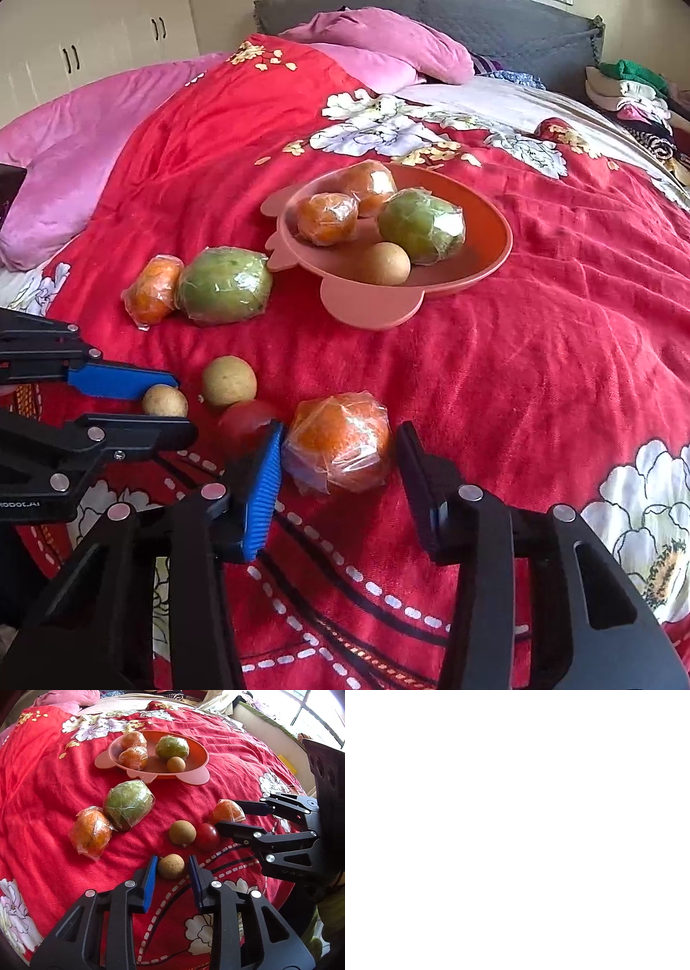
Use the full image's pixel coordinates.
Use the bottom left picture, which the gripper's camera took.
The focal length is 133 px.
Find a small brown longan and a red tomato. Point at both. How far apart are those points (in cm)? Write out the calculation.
Small brown longan: at (171, 867), depth ≈ 10.9 cm
Red tomato: at (207, 836), depth ≈ 12.7 cm
Difference across the image ≈ 4.3 cm
Depth difference = 12.7 - 10.9 = 1.8 cm
Total distance = √(difference across the image² + depth difference²) = √(4.3² + 1.8²) = 4.7 cm
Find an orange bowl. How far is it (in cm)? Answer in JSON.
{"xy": [206, 756], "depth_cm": 17.8}
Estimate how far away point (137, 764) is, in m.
0.15
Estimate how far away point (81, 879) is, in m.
0.09
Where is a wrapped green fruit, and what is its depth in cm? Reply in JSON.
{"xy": [128, 806], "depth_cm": 11.2}
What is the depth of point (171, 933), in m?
0.09
